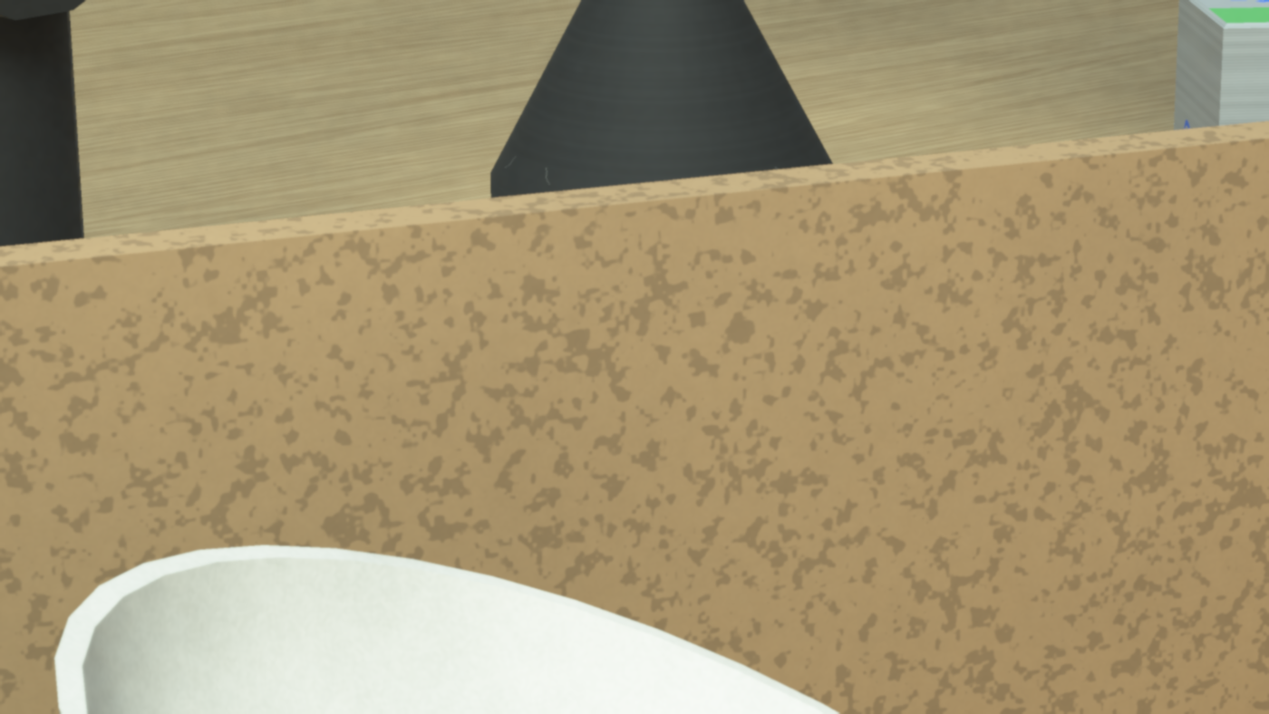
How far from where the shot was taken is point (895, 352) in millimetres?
469

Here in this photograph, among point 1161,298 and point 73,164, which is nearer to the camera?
point 1161,298

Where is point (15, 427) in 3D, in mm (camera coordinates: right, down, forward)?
(-85, 10, 424)

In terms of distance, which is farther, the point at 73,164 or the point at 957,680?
the point at 73,164

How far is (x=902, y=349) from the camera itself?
0.469 metres

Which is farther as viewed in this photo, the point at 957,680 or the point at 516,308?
the point at 957,680

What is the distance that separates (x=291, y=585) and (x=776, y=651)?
11.2 centimetres

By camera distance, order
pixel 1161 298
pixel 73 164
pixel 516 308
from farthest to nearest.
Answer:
pixel 73 164 > pixel 1161 298 > pixel 516 308

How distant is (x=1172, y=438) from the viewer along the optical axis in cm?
49.1

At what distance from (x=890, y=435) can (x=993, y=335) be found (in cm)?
2.2

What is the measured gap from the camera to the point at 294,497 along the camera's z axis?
0.441 m

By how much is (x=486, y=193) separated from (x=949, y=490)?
0.695 m

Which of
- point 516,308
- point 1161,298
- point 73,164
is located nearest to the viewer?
point 516,308

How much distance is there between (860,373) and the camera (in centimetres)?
46.8

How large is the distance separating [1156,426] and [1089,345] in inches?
0.76

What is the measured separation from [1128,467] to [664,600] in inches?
3.12

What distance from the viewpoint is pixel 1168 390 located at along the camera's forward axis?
0.488m

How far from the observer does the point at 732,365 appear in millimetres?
460

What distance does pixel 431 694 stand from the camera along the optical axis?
15.68 inches

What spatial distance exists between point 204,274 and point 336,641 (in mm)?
63

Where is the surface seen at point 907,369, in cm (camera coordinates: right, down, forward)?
(4.2, 0.2, 47.1)

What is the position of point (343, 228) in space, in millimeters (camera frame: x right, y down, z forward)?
(-41, -18, 435)

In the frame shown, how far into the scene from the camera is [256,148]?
4.060ft
